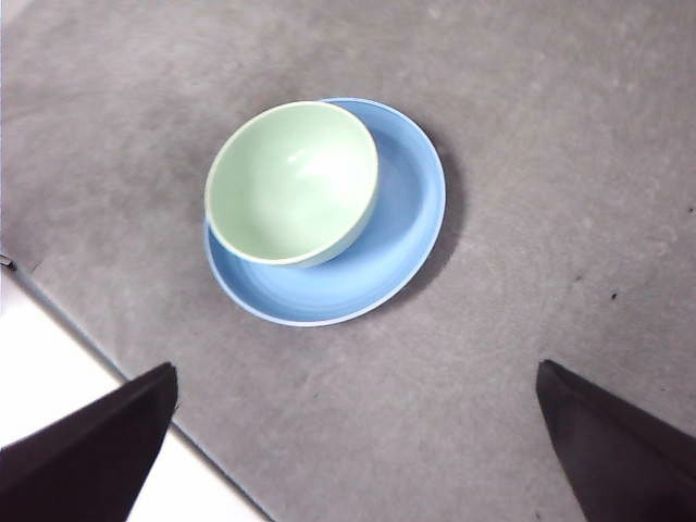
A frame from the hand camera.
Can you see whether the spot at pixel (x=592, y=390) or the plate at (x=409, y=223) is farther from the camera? The plate at (x=409, y=223).
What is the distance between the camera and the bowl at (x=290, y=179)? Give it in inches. 16.4 inches.
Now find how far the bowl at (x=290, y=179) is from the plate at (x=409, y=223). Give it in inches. 4.4 inches.
